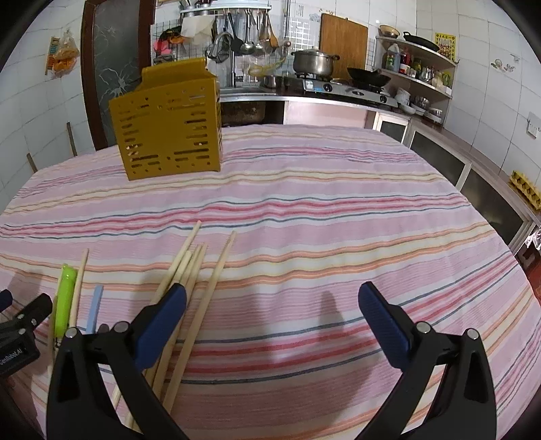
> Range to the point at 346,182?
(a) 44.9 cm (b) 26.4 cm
(b)
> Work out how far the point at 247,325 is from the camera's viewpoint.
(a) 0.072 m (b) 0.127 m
(b)
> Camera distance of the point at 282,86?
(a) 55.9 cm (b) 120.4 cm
(b)
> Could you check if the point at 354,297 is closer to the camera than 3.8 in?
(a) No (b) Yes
(a)
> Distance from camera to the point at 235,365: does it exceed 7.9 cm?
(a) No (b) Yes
(b)
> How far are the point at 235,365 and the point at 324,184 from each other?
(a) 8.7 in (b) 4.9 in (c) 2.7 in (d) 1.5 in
(a)
